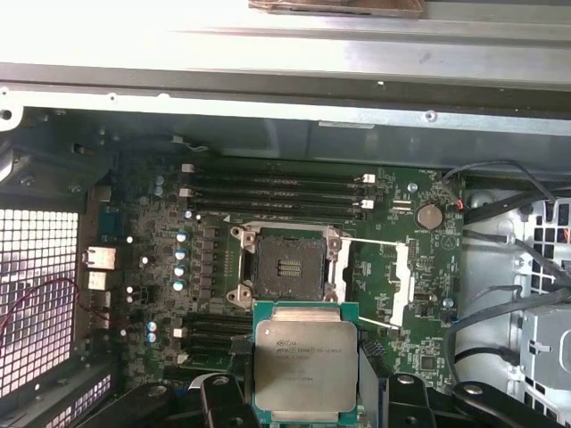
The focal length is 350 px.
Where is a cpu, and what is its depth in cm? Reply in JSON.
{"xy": [306, 374], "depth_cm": 14.3}
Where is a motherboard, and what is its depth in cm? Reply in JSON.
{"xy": [178, 259], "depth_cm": 30.5}
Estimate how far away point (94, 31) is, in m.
0.330
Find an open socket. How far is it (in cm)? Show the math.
Position in the image: (279, 267)
Opposite edges: (240, 264), (342, 270)
Span in the image = sqrt((342 - 240)^2 + (270 - 264)^2) = 102 px
Physical span: about 8.6 cm
Depth = focal length * physical span / span in the image = 350 * 8.6 / 102 = 29.5 cm
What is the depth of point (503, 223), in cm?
31.4
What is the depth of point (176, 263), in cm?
30.5
